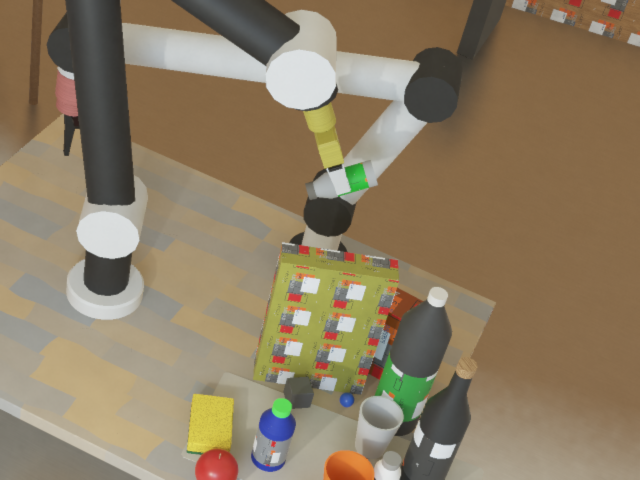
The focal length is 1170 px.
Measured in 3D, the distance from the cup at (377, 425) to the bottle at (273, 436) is 0.23 metres.
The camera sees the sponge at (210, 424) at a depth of 1.96 metres.
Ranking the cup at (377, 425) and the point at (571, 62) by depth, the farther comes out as the point at (571, 62).
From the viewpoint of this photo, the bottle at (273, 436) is 1.88 metres away.
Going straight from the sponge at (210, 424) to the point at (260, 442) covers 0.10 metres.
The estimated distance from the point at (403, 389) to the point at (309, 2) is 2.70 metres.
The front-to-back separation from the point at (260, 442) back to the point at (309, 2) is 2.51 metres.
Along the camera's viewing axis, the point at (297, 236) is 2.35 metres out.
